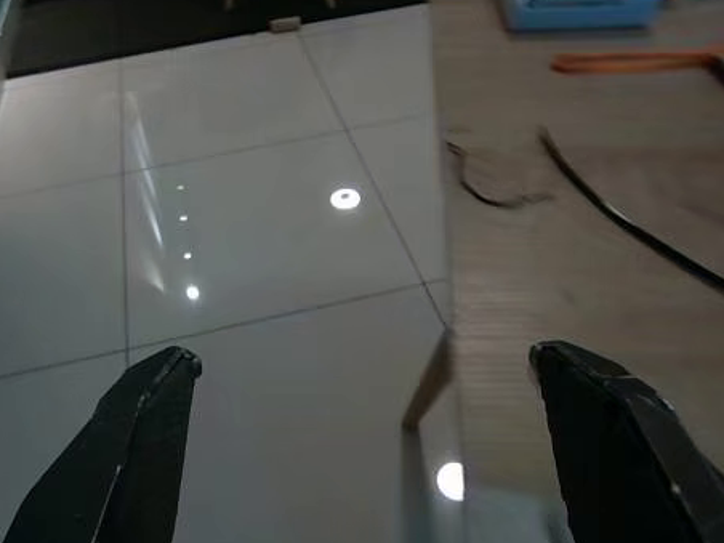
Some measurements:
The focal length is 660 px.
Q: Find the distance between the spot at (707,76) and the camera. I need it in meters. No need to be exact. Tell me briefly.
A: The depth of the spot at (707,76) is 0.35 meters.
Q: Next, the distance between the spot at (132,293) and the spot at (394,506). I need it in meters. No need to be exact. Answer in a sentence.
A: The spot at (394,506) lies at a distance from the spot at (132,293) of about 0.68 meters.
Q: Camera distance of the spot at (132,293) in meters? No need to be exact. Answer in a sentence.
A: Judging by eye, the spot at (132,293) is 1.29 meters from the camera.
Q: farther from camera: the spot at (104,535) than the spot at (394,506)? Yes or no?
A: no
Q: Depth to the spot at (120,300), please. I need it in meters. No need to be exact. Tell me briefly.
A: The depth of the spot at (120,300) is 1.28 meters.
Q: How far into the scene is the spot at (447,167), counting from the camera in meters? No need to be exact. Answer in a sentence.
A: The spot at (447,167) has a depth from the camera of 0.30 meters.
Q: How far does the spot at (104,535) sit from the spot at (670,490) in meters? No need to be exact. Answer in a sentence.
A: The segment joining the spot at (670,490) and the spot at (104,535) has a length of 0.06 meters.
